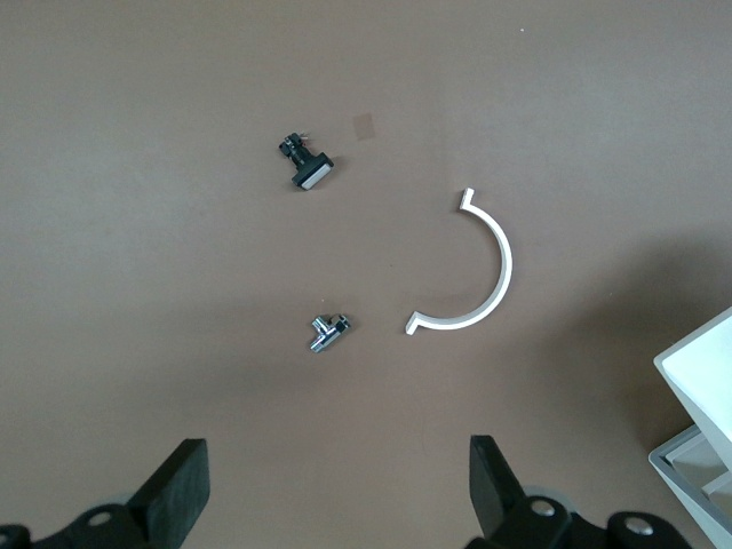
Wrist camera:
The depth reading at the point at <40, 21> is 21.5 inches.
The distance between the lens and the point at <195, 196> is 22.4 inches.
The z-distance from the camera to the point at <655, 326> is 22.0 inches.
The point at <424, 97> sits 21.0 inches from the camera.
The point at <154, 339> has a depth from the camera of 23.7 inches.
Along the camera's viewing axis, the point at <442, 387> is 23.2 inches out.
